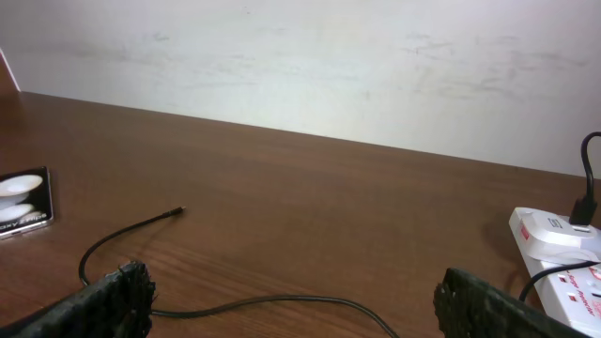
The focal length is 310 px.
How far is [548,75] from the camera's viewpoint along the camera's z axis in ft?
1.573

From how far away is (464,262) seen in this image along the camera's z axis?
1.114ft

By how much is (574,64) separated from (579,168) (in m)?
0.183

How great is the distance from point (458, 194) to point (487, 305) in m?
0.441

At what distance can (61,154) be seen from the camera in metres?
0.544

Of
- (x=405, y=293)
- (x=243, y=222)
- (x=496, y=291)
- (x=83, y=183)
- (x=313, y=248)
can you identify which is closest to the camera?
(x=496, y=291)

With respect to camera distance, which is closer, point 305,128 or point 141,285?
point 141,285

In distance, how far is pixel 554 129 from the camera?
0.510 metres

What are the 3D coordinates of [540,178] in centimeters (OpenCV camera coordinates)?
(41.4, 1.9, 51.4)

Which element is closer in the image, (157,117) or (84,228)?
(84,228)

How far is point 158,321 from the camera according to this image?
266mm

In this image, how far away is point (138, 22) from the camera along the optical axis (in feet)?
2.166

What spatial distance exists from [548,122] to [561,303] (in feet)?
1.194

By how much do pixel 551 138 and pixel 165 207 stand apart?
63.2cm

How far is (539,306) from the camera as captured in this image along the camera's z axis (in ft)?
0.959

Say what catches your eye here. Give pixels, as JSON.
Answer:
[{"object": "cable", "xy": [282, 299]}]

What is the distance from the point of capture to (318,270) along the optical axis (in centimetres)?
32.3

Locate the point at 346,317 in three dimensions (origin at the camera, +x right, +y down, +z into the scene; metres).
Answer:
(0.044, 0.136, 0.275)
